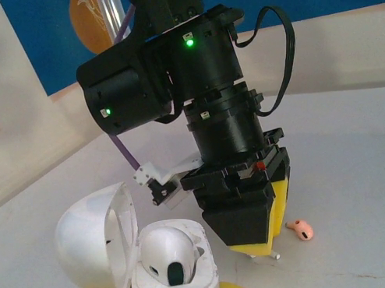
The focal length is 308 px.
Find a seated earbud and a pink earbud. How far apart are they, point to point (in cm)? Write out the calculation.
Seated earbud: at (169, 257), depth ≈ 6.6 cm
Pink earbud: at (302, 230), depth ≈ 30.0 cm
Offset in the image plane ≈ 12.8 cm
Depth offset = 30.0 - 6.6 = 23.4 cm
Straight-line distance = √(offset in the image plane² + depth offset²) = √(12.8² + 23.4²) = 26.7 cm
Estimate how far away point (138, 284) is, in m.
0.066
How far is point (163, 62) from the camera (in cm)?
25.1
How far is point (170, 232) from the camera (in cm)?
7.0
